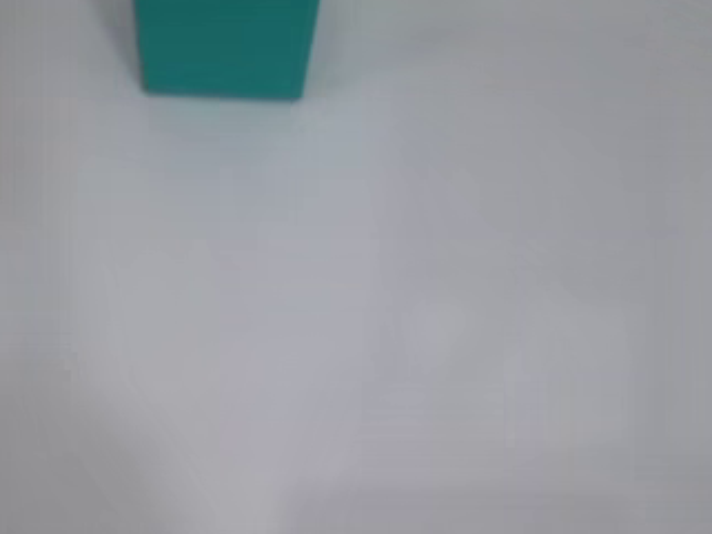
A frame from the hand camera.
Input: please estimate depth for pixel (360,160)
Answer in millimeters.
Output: About 189 mm from the camera.
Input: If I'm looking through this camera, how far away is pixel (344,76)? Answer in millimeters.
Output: Pixel (344,76) sits about 198 mm away.
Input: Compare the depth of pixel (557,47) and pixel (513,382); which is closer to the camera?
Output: Pixel (513,382) is closer to the camera.
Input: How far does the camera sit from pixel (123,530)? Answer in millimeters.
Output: Maybe 141 mm.
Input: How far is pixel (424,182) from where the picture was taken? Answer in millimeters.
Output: The camera is 191 mm from pixel (424,182).
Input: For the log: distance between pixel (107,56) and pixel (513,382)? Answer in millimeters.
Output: roughly 118 mm
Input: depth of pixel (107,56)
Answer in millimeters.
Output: About 184 mm from the camera.
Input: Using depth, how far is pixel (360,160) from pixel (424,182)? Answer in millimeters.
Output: The distance is about 15 mm.
